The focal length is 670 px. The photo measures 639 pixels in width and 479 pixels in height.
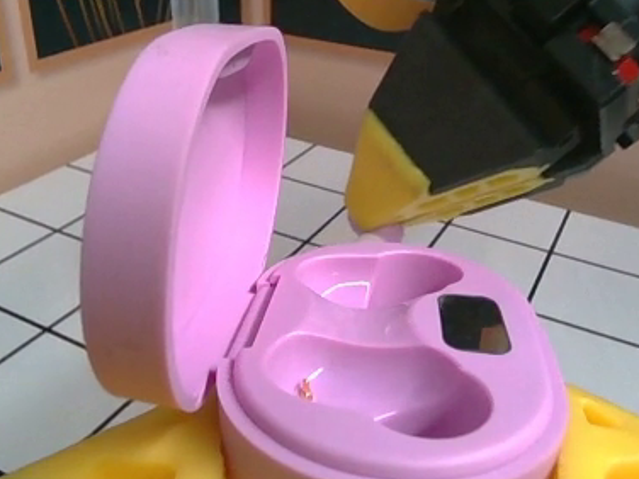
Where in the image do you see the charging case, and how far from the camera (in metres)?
(390, 452), 0.063 metres

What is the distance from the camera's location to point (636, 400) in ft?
1.472

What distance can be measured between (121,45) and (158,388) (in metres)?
0.782

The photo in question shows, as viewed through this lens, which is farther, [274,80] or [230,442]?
[274,80]

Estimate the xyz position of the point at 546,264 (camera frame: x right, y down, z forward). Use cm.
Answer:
(20.2, 2.2, 59.0)

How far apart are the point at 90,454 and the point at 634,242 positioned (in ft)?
2.100

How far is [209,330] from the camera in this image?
0.282 ft

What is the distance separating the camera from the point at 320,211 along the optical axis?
66.2 centimetres

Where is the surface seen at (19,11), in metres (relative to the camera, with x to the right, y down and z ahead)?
(-0.289, -0.221, 0.650)

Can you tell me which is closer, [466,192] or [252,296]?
[252,296]

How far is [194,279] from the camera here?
89 mm

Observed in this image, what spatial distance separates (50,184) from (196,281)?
0.658 metres

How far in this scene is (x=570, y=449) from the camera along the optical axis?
70 mm

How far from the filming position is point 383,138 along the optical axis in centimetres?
20.6

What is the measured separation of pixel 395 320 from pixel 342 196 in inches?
23.85

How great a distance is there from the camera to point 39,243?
60.0cm

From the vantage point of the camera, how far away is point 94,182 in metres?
0.062
